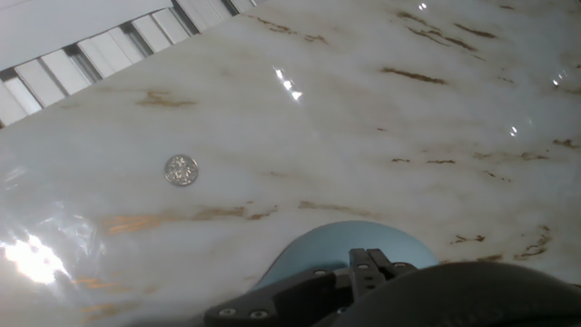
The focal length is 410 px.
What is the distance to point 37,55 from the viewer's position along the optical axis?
0.291m

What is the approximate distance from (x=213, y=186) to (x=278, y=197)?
5.5cm

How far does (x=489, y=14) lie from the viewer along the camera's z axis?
1.734ft

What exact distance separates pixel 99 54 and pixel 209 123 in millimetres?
95

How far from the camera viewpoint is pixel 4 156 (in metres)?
0.267

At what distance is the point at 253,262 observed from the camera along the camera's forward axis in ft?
1.045

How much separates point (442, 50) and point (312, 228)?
272 mm

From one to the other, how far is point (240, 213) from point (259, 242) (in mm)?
27

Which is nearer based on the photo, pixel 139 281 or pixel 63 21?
pixel 139 281

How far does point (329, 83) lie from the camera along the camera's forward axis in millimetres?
393

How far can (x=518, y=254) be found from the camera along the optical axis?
443 millimetres

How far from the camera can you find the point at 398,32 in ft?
1.478

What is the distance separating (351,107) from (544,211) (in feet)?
0.888

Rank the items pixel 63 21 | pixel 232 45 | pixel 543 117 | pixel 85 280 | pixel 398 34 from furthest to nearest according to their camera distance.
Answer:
pixel 543 117 → pixel 398 34 → pixel 232 45 → pixel 63 21 → pixel 85 280

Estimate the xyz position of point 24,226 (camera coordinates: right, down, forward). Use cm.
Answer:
(-17.2, 3.9, 26.2)

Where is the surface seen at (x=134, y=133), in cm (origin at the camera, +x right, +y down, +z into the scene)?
(-12.0, -2.4, 30.5)

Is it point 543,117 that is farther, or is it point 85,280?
point 543,117

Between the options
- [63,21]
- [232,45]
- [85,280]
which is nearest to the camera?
[85,280]

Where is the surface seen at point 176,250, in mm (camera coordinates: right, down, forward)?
(-86, 61, 297)

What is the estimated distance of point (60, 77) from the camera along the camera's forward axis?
0.294 m

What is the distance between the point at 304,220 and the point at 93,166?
0.166 meters

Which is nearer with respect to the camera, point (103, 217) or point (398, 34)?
point (103, 217)

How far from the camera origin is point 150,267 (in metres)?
0.287
